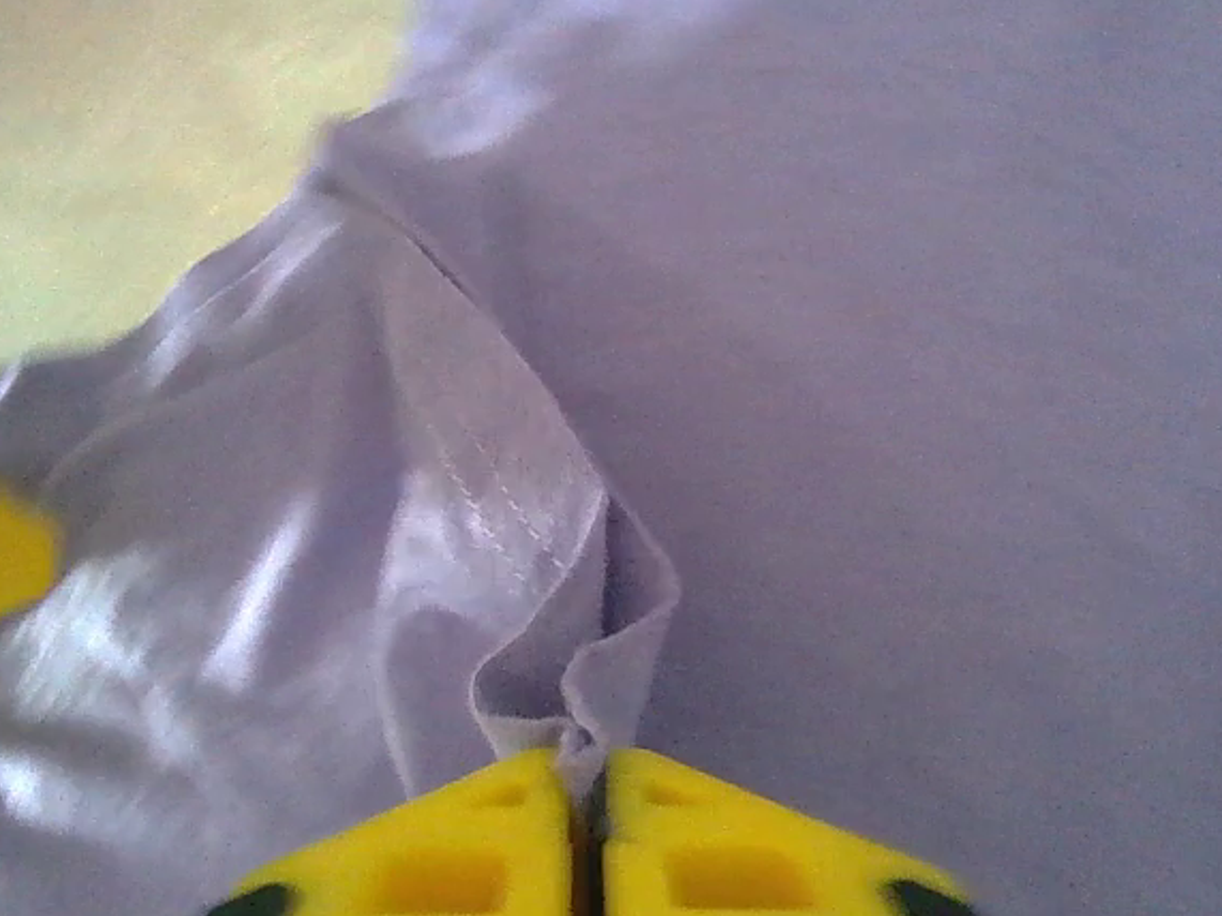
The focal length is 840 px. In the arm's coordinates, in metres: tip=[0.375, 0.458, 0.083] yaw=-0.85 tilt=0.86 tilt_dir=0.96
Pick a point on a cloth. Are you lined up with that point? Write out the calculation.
Cloth: pixel (848, 277)
Where the gripper would land, going straight down: (682, 797)
Offset right in the image ≈ 0.040 m
Offset up in the image ≈ 0.098 m
Image right, in the arm's axes = (cos(yaw), sin(yaw)) = (cos(-0.85), sin(-0.85)) = (0.660, -0.751)
Image up, in the arm's axes = (-sin(yaw), cos(yaw)) = (0.751, 0.660)
Move = offset right × image right + offset up × image up = 0.040 × (0.660, -0.751) + 0.098 × (0.751, 0.660) = (0.100, 0.035) m
New position = tip + move = (0.375, 0.458) + (0.100, 0.035) = (0.475, 0.493) m
Distance to move = √(0.100² + 0.035²) = 0.106 m
Lined up (within 0.02 m)? 0.106 ≥ 0.02, so no
